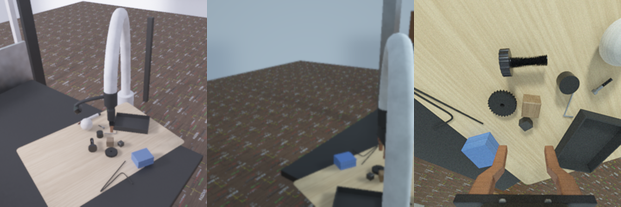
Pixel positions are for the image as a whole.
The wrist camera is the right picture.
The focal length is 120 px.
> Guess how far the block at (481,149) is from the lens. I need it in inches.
Approximately 9.8 in
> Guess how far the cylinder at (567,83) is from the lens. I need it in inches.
Approximately 6.8 in
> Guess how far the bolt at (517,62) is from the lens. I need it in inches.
Approximately 6.3 in
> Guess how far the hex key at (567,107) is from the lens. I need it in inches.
Approximately 8.6 in
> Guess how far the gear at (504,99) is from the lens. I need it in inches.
Approximately 8.3 in
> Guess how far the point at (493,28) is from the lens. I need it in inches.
Approximately 6.5 in
